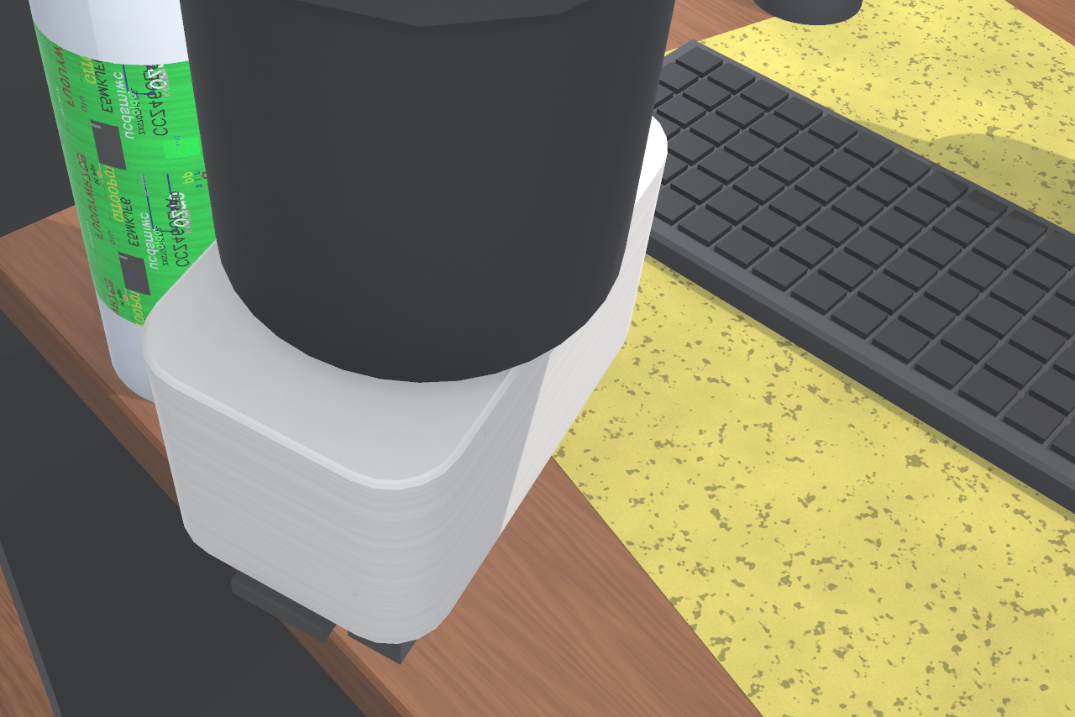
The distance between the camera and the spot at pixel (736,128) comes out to 0.637 m.
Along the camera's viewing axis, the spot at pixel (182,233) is 0.466 m out.
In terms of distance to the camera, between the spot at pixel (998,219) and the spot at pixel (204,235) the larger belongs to the spot at pixel (998,219).
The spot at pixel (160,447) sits 0.513 m from the camera.
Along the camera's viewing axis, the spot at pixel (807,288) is 0.564 m out.
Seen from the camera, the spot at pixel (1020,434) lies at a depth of 0.518 m.
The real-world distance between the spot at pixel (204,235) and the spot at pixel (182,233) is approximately 0.007 m.
